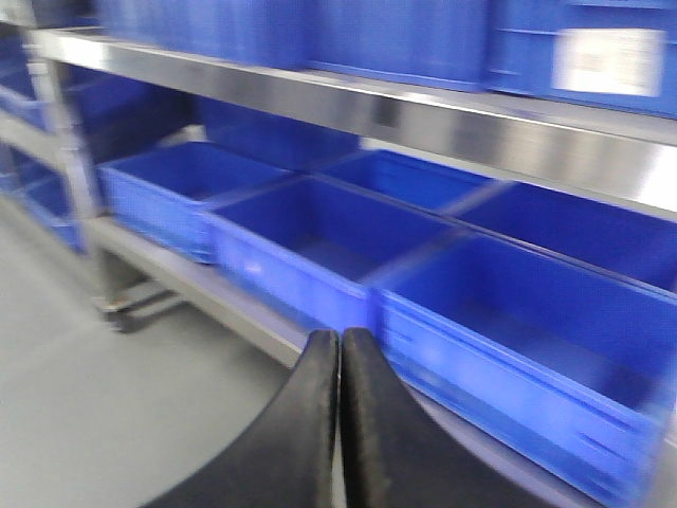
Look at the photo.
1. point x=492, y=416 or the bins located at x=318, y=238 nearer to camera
point x=492, y=416
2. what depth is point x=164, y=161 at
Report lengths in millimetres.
1561
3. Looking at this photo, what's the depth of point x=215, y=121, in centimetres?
159.5
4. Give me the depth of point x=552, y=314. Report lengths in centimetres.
100.8
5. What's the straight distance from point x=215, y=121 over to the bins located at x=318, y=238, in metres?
0.528
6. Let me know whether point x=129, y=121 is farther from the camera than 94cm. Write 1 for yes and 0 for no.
1
